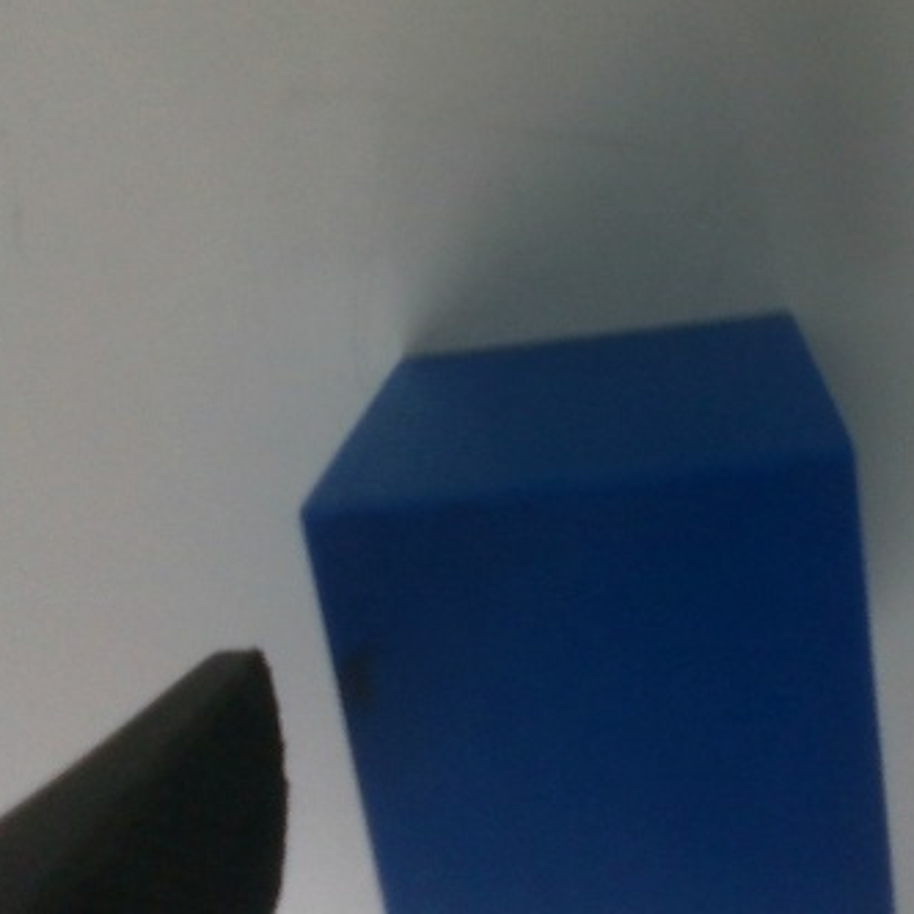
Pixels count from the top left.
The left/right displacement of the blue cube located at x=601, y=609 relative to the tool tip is 0.2 in left.
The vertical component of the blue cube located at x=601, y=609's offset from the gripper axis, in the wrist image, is 0.4 in up.
